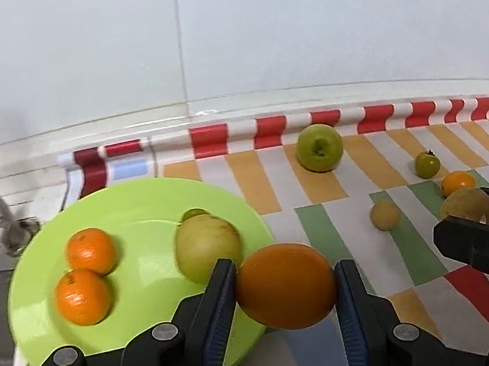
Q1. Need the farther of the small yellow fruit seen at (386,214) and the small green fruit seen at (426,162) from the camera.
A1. The small green fruit, by depth.

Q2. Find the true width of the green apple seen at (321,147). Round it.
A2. Something like 5 cm.

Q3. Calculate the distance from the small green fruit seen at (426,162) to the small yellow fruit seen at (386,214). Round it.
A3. I'd say 10 cm.

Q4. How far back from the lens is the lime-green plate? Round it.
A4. Approximately 29 cm.

